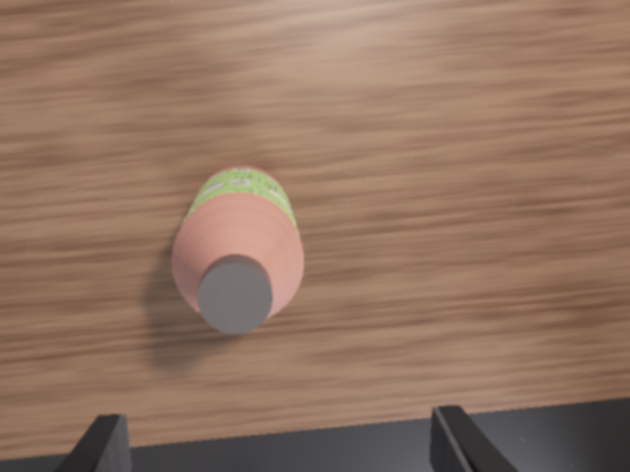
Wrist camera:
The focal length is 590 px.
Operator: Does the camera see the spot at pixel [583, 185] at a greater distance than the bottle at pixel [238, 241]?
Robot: Yes
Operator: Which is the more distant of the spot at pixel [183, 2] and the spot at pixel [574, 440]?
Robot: The spot at pixel [574, 440]
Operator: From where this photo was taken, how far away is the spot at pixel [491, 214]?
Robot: 404mm
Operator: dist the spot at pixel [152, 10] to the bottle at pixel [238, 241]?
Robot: 181mm
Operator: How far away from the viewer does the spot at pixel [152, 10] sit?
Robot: 351mm
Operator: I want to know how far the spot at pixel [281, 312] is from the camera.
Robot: 407mm
